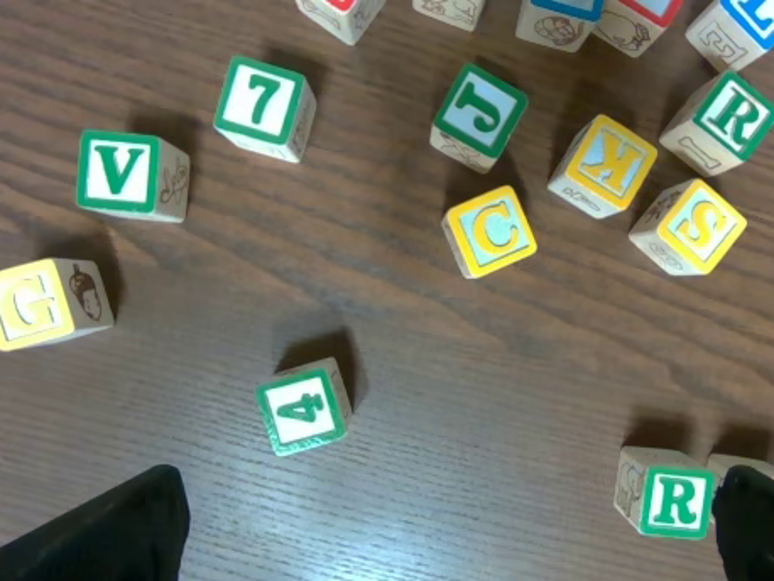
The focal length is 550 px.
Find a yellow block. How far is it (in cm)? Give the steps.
Location: (24, 296)
Opposite edges: (16, 268), (36, 343)
Size in pixels = √((36 − 16)² + (343 − 268)²) = 78 px
True size ≈ 3.0 cm
Distance = focal length × true size ÷ size in pixels = 550 × 3.0 ÷ 78 = 21.2 cm
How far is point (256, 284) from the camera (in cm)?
24.7
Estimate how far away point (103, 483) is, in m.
0.246
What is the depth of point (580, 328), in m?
0.258
